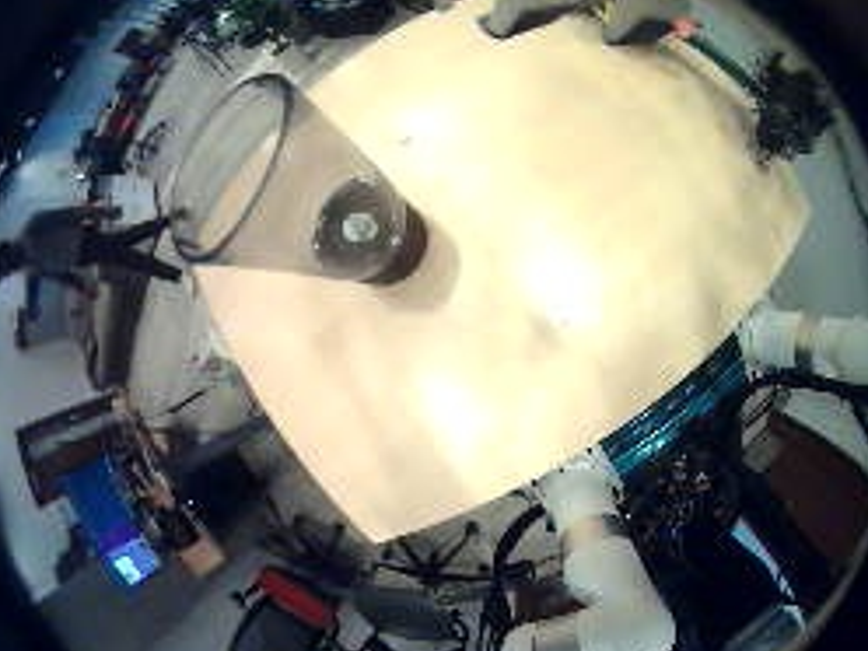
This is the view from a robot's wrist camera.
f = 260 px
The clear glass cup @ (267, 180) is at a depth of 88 millimeters.
